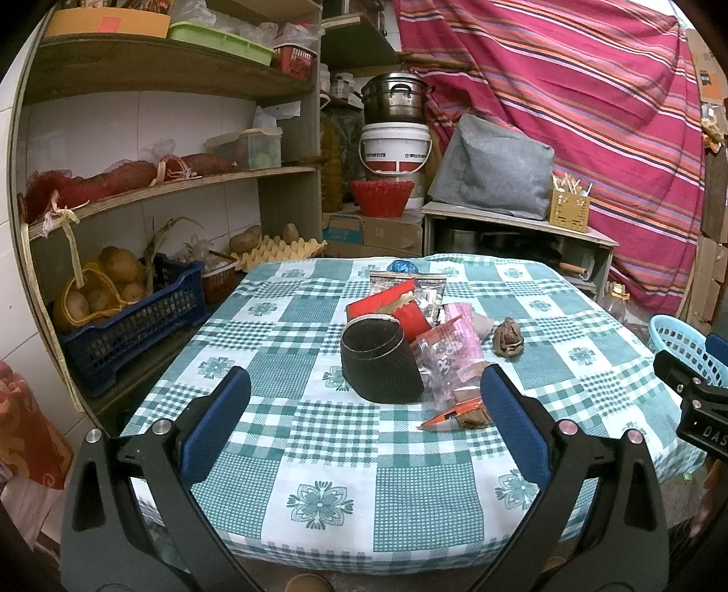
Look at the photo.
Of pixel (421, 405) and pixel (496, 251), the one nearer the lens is pixel (421, 405).
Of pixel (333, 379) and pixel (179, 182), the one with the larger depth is pixel (179, 182).
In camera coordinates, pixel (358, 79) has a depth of 113.1 cm.
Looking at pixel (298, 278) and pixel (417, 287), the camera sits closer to pixel (417, 287).
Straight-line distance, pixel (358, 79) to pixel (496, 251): 107.6 cm.
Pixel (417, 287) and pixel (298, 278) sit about 28.5 cm from each other.
